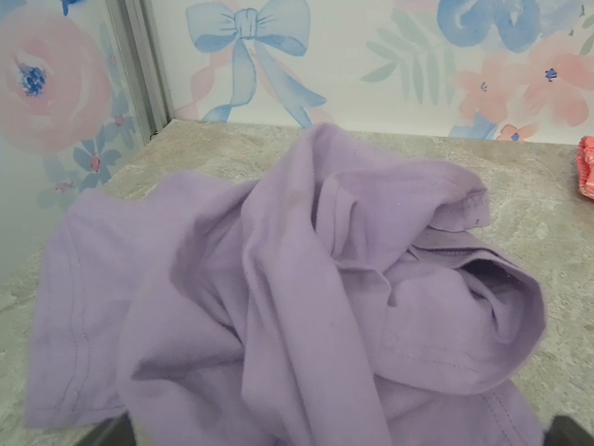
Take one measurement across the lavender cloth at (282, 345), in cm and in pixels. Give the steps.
True size: about 27.6 cm
Edge pixels: (30, 345), (538, 345)
Size in the image = 538 - 30 = 508 px
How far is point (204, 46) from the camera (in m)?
0.49
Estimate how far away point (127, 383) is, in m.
0.17
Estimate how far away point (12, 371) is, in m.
0.24
